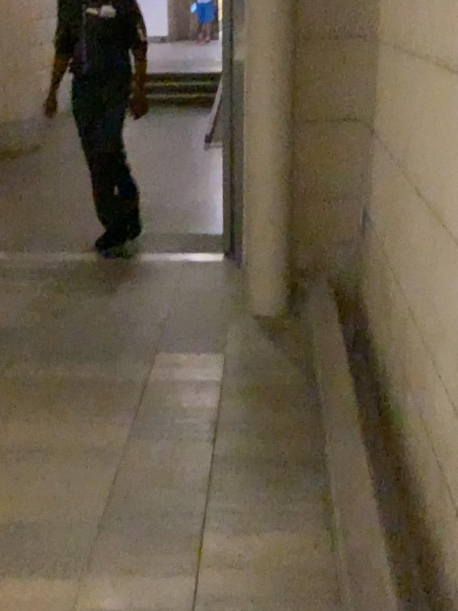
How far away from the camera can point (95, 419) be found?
3.41 meters

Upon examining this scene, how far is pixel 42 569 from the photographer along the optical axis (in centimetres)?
249

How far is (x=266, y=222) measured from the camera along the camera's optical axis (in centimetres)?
432

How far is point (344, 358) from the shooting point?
3.88 m

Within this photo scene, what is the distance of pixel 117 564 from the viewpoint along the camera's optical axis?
2.51 m

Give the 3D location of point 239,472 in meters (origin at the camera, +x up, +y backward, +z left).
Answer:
(-0.54, -3.02, -0.04)

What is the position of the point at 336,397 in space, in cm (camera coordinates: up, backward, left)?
(-34, -343, -39)

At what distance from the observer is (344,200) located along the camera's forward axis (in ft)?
15.5

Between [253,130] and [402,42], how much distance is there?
43.2 inches

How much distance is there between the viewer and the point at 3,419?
11.1ft

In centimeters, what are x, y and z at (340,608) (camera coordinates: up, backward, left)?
(-75, -232, -28)

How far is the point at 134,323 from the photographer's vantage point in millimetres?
4376

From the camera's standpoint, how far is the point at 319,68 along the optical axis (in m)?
4.83
